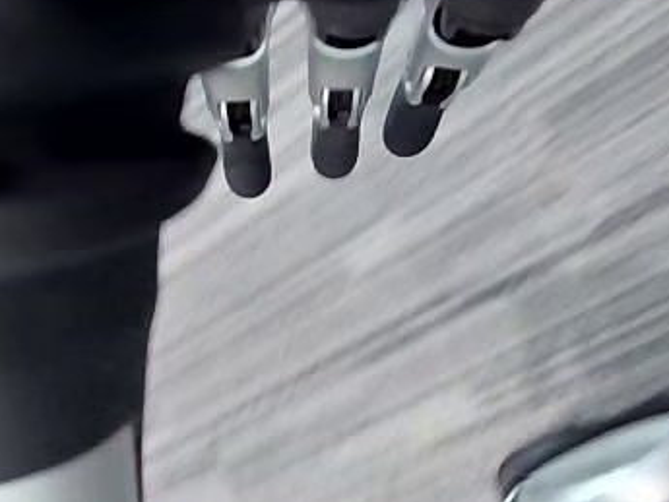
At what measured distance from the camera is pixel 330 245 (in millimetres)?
542

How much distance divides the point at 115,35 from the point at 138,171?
0.012 meters

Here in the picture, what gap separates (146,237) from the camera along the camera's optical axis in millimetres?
64

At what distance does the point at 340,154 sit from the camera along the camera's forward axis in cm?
18.8

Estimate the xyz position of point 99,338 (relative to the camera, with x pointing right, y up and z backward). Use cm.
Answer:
(-2.8, -1.0, -6.6)

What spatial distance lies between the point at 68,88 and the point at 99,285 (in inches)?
0.89

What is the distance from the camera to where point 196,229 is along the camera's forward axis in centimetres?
58.4

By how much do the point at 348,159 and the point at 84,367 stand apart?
0.447ft

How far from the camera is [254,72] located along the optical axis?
0.122 metres

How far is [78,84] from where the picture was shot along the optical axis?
49 mm

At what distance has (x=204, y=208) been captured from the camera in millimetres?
584

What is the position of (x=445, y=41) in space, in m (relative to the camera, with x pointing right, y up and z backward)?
(0.023, 0.044, -0.133)

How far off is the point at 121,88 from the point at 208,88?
3.19 inches

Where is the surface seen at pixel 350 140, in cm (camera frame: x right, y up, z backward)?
(0.4, 3.3, -18.2)

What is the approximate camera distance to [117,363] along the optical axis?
0.073 metres

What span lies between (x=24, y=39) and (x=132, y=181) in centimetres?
1.5

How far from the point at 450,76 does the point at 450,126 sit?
15.25 inches

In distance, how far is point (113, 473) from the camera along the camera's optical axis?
10.4cm
